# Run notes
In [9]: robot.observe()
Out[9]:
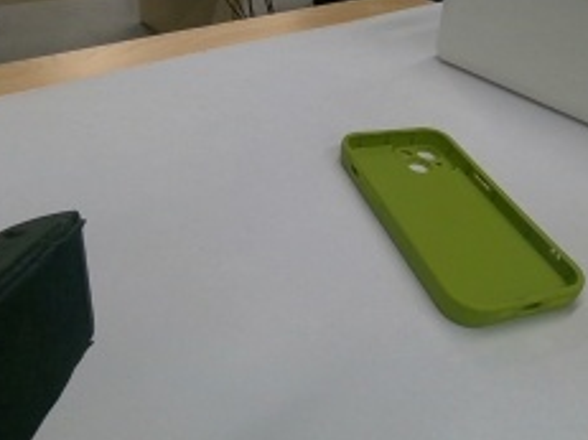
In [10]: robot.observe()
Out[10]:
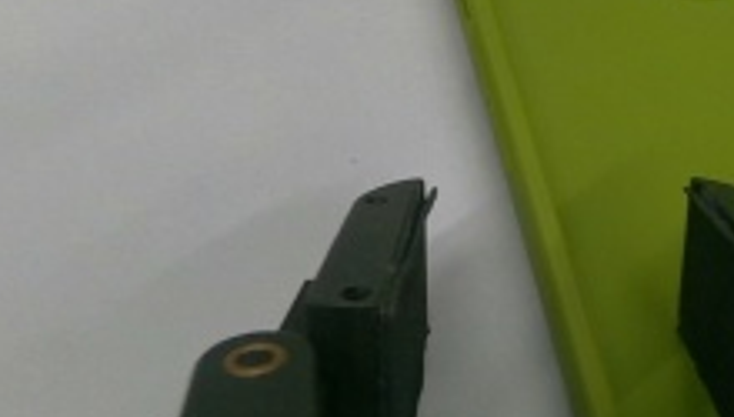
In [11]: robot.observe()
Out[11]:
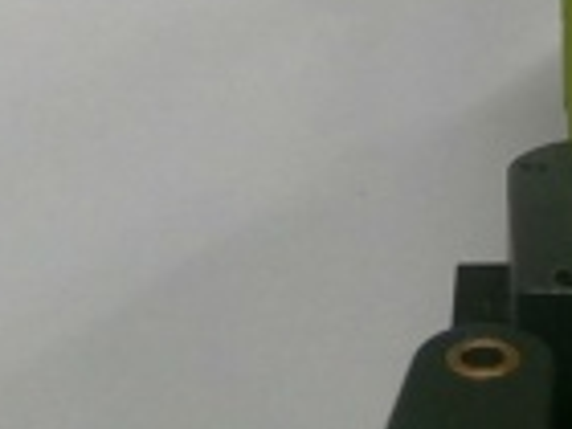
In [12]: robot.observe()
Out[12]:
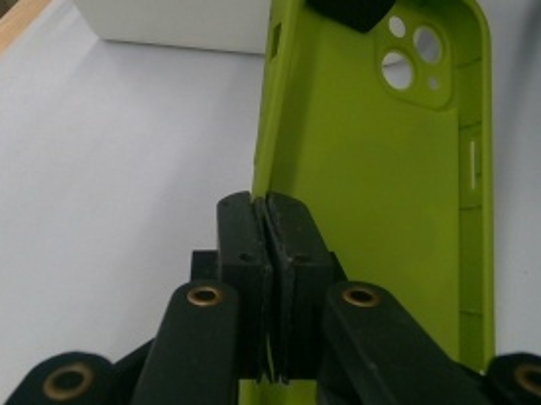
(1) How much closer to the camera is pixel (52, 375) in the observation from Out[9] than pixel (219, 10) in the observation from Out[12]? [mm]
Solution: 201
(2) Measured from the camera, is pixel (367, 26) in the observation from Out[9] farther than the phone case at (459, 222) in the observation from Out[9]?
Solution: Yes
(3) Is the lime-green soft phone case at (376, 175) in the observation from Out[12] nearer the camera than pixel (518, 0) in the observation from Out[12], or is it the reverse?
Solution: lime-green soft phone case at (376, 175) in the observation from Out[12]
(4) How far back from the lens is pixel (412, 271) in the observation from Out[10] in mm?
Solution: 83
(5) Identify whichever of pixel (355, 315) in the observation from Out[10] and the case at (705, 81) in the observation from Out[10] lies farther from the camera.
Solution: case at (705, 81) in the observation from Out[10]
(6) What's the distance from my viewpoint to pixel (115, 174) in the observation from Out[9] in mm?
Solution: 313
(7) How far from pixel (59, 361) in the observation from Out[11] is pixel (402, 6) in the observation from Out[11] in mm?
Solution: 99
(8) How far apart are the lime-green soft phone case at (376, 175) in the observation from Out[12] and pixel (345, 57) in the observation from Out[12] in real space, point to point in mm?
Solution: 47
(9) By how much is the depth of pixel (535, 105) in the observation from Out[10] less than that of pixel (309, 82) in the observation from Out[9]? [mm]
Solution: 307
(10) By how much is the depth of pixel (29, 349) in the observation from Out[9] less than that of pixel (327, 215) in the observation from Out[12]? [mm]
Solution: 79
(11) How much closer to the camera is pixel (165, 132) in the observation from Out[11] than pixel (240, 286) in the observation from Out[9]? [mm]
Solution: 63
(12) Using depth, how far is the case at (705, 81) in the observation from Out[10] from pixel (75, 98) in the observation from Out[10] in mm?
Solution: 113
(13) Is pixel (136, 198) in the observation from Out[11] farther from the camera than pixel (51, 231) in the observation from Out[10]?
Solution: Yes
